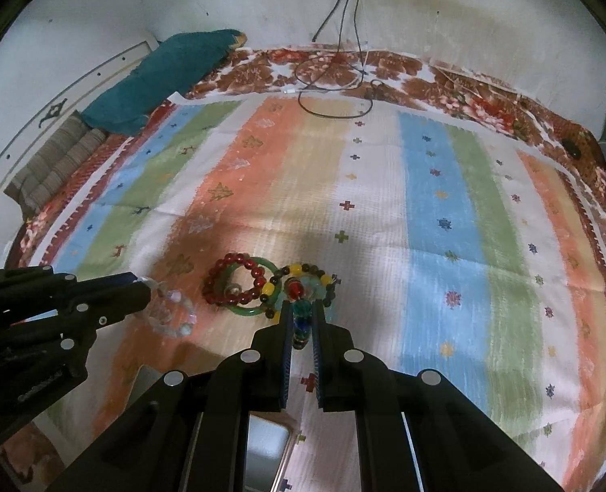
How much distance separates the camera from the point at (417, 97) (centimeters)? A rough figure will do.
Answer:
53 centimeters
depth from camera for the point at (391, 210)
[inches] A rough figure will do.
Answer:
13 inches
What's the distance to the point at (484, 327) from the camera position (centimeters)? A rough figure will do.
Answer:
22 centimeters
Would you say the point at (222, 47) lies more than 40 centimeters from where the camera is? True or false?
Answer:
True
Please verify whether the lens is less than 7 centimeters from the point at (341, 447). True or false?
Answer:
False
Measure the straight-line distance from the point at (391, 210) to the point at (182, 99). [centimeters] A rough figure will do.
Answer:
69 centimeters
